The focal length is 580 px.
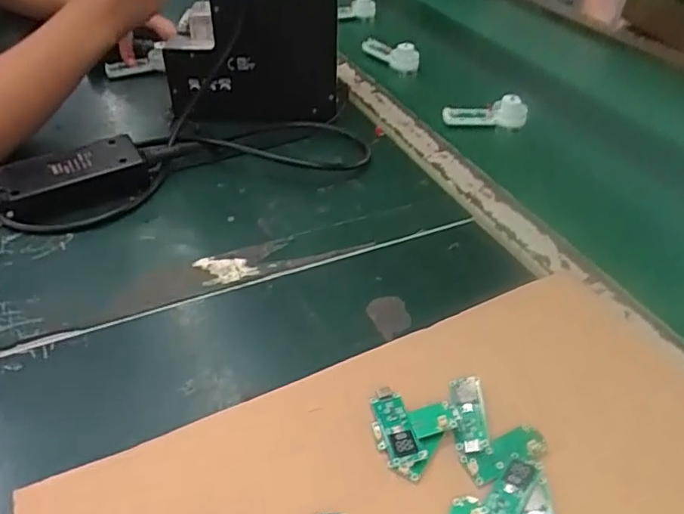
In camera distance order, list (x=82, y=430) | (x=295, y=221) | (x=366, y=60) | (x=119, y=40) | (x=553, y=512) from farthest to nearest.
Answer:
(x=366, y=60)
(x=119, y=40)
(x=295, y=221)
(x=82, y=430)
(x=553, y=512)

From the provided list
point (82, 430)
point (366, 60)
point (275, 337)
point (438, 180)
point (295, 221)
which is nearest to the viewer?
point (82, 430)

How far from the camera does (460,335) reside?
1.303 ft

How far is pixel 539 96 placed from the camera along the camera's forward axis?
0.936 meters

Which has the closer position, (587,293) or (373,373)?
(373,373)

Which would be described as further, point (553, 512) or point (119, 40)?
point (119, 40)

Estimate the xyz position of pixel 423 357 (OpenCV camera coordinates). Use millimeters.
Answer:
(54, 66, 380)

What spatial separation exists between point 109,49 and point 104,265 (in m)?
0.301

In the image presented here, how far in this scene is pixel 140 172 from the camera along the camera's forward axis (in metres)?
0.512

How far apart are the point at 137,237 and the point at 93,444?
0.195m

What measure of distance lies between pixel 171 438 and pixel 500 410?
20.0 cm

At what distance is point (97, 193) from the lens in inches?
19.57

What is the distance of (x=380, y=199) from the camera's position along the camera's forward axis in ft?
1.735

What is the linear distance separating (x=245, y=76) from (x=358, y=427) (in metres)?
0.395

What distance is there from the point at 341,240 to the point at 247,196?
100mm

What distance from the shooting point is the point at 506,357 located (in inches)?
15.16

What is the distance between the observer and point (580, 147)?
0.675m

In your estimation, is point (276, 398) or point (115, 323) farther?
point (115, 323)

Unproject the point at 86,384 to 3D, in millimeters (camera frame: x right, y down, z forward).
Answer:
(-165, 82, 374)

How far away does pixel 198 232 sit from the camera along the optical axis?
0.486m

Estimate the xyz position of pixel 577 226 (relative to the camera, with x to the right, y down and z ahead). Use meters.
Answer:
(0.299, -0.039, 0.736)

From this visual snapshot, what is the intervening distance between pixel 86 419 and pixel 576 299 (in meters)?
0.345

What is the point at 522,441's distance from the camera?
13.08 inches
